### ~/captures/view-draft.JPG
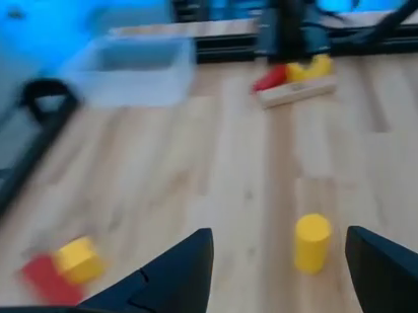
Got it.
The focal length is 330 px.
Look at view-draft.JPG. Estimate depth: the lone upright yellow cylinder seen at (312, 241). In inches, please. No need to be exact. around 11 in
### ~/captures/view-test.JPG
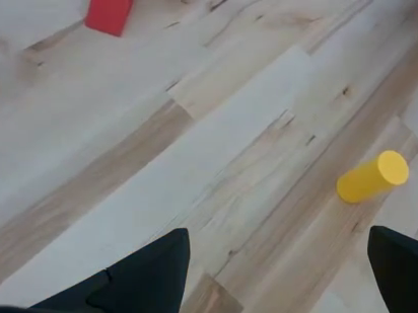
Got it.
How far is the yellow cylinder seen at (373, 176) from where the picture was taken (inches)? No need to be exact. around 10 in
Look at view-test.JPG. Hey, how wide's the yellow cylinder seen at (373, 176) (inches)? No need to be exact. around 1 in
